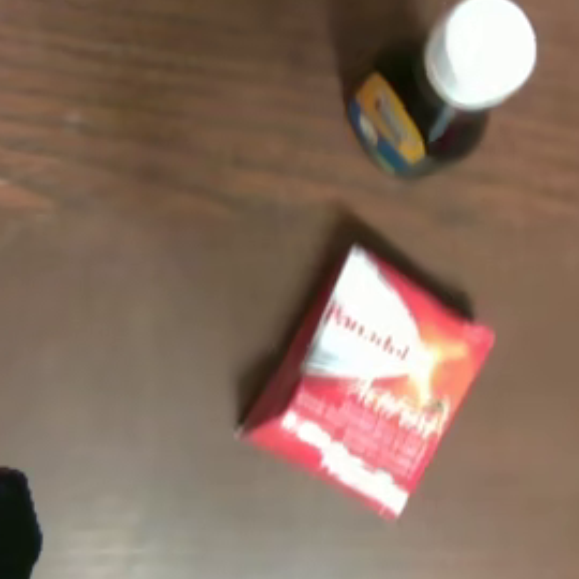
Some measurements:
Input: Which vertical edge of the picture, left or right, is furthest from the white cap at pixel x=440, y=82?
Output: Left
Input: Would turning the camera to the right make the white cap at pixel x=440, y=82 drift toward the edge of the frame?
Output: No
